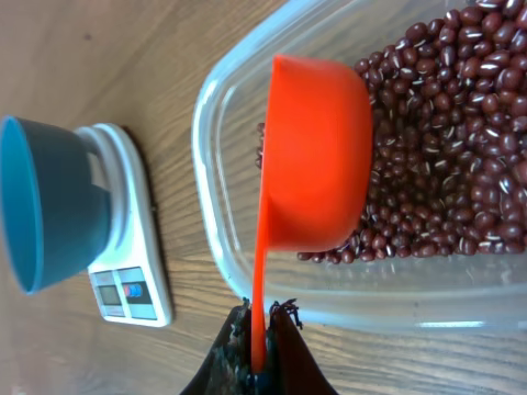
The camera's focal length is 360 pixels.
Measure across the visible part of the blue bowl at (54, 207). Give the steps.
Physical size ≈ 13.9 cm
Edges: (47, 125), (61, 280)
Size in the image = √((61 - 47)² + (280 - 125)²) = 156 px
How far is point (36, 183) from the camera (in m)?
0.28
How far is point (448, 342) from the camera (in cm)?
17.1
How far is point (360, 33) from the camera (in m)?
0.19
